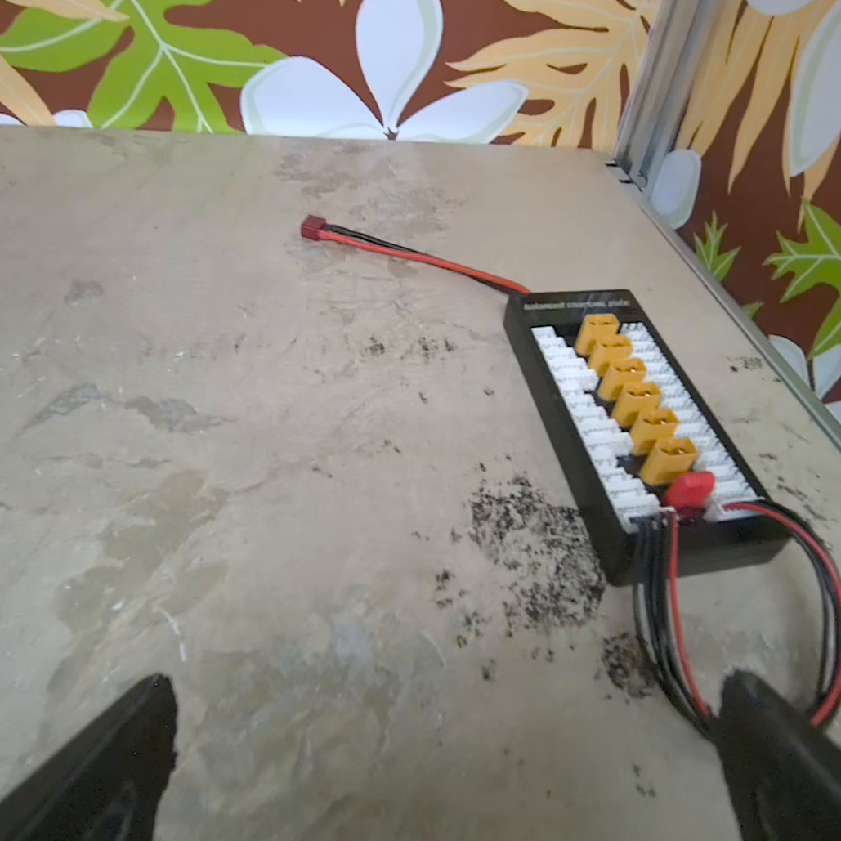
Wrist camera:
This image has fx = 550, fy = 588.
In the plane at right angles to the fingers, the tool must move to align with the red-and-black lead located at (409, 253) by 0.022 meters left and 0.013 meters up.
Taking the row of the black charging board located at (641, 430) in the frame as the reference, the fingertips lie below it.
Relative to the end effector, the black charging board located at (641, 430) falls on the right.
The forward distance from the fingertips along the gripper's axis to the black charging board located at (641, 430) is 0.124 meters.
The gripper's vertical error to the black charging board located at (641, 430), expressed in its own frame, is 0.021 meters down.
